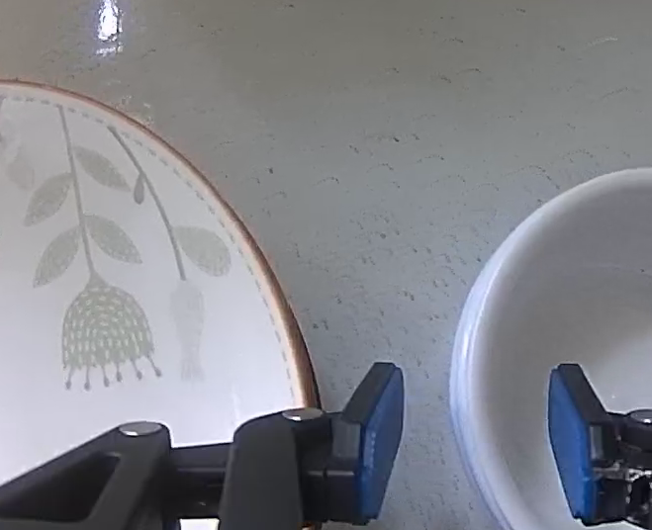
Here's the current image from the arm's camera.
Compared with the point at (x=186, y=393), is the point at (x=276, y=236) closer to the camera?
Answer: No
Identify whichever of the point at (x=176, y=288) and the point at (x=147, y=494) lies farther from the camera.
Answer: It would be the point at (x=176, y=288).
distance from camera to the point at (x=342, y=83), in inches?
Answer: Close to 10.0 inches.
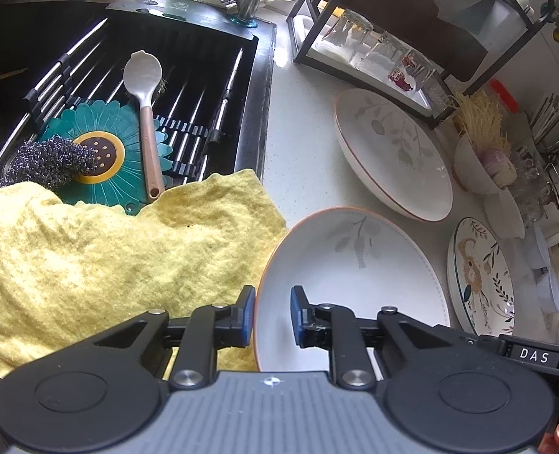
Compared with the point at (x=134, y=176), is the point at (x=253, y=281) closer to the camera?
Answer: Yes
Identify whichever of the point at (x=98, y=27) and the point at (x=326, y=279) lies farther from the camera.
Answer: It would be the point at (x=98, y=27).
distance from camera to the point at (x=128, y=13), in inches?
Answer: Close to 10.9 inches.
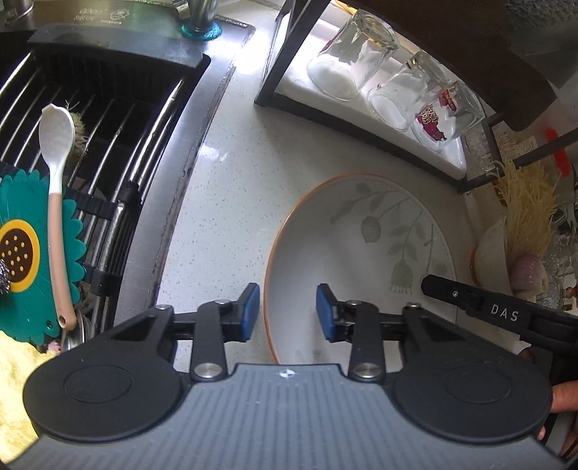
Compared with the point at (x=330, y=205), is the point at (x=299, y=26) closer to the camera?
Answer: Yes
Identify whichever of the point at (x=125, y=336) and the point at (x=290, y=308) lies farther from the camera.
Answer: It would be the point at (x=290, y=308).
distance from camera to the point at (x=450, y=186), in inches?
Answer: Close to 12.2 inches.
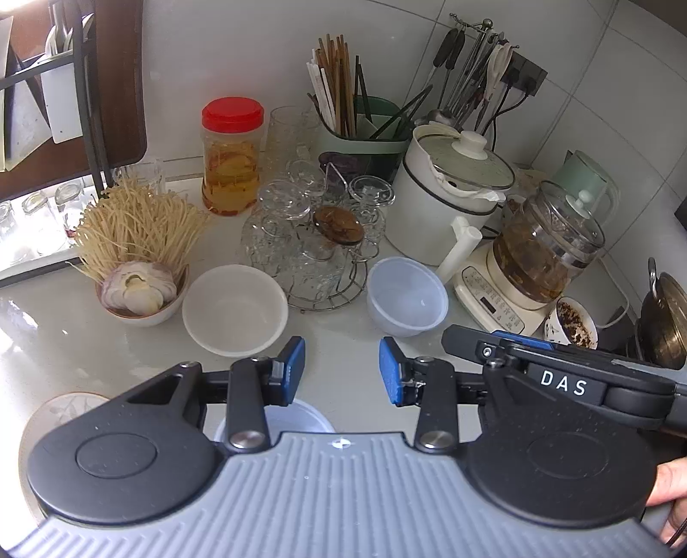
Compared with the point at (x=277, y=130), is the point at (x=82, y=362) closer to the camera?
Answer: Yes
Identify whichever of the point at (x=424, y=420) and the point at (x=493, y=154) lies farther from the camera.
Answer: It would be the point at (x=493, y=154).
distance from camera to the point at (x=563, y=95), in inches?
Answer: Close to 27.6 inches.
